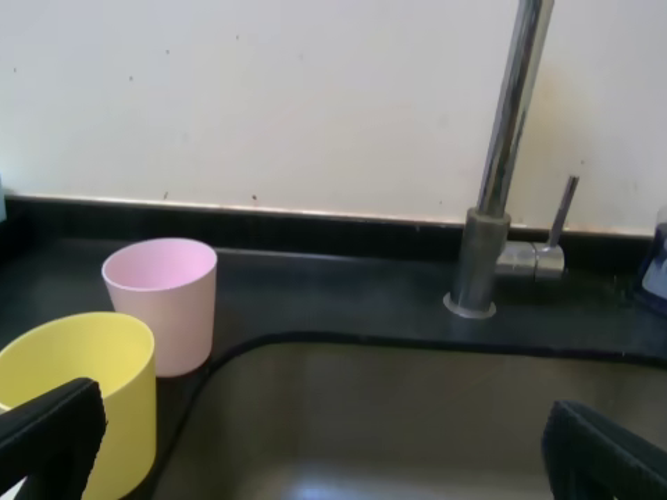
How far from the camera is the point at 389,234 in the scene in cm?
49.3

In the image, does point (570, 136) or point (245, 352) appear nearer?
point (245, 352)

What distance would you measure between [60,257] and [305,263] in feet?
0.86

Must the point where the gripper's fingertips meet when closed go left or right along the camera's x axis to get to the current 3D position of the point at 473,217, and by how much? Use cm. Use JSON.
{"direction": "right", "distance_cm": 12.2}

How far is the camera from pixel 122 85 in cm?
45.2

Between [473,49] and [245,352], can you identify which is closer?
[245,352]

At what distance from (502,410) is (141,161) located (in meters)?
0.44

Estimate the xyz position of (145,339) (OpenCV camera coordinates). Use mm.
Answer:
(-103, 49, 246)

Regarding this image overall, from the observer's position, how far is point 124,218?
1.641 feet

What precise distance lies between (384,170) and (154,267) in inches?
10.00

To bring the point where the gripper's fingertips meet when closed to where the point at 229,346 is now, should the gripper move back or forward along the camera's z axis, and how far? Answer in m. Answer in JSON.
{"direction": "forward", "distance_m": 0.266}

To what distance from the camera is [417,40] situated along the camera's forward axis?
1.395ft

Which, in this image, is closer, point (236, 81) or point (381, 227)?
point (236, 81)

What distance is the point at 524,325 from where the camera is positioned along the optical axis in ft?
1.35

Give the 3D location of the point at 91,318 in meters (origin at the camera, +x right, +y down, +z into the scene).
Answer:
(-0.138, 0.039, 0.255)

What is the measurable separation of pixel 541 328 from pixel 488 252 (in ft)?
0.29

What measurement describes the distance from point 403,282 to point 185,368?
23.3 cm

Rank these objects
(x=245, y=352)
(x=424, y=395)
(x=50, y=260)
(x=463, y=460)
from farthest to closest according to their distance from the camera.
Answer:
(x=50, y=260) → (x=463, y=460) → (x=424, y=395) → (x=245, y=352)

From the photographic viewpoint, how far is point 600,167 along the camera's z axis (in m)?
0.47

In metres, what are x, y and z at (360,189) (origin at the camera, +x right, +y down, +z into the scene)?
(0.029, -0.064, 0.488)

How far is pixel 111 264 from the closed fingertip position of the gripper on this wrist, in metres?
0.26

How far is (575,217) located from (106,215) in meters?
0.52

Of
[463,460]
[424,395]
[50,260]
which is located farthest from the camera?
[50,260]

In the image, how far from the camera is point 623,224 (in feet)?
1.63

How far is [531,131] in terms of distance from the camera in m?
0.46

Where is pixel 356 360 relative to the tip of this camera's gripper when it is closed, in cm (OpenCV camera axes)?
(2.2, 6.1, 30.0)

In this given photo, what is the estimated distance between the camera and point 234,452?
39.4cm
